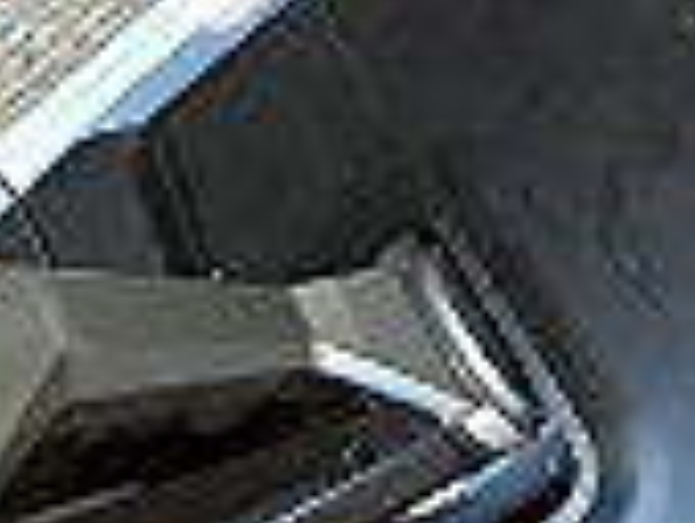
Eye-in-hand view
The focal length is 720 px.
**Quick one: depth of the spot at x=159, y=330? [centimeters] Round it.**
about 19 cm

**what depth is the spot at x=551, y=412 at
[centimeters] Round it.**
about 35 cm

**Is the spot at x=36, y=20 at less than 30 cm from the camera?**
no

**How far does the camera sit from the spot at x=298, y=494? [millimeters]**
about 216 mm

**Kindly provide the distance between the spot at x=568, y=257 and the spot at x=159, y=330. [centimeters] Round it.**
about 26 cm

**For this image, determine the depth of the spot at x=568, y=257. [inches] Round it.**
about 15 in

